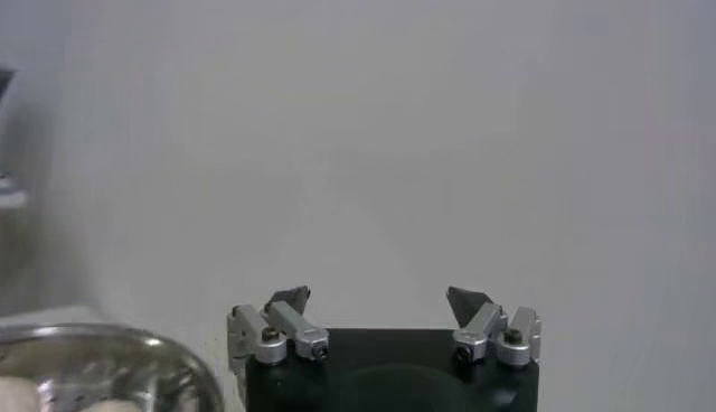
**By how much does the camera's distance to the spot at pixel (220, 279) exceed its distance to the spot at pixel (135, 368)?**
~27 cm

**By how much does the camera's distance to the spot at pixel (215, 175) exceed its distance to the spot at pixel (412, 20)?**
~21 cm

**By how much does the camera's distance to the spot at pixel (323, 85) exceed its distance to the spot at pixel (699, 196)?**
~15 cm

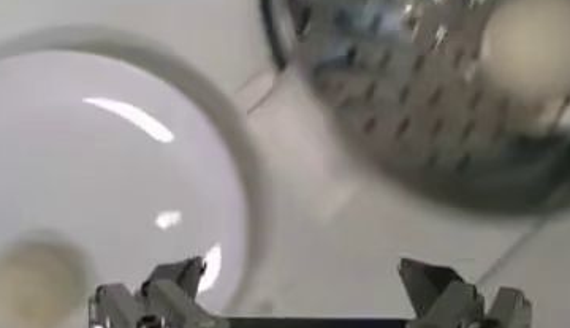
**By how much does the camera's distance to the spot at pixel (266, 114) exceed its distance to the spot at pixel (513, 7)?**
~14 cm

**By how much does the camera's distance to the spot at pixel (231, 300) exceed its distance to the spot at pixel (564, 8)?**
~18 cm

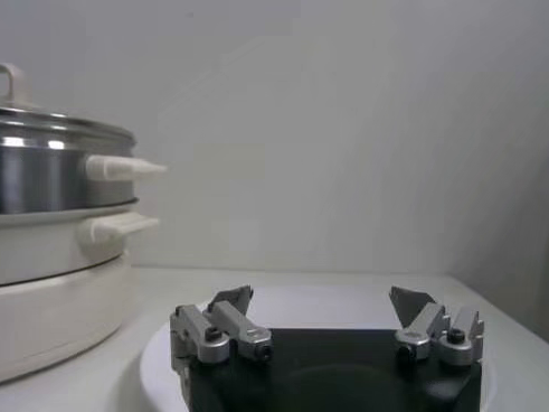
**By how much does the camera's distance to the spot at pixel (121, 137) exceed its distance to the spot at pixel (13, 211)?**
~8 cm

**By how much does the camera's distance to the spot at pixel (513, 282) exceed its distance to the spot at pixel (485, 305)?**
~18 cm

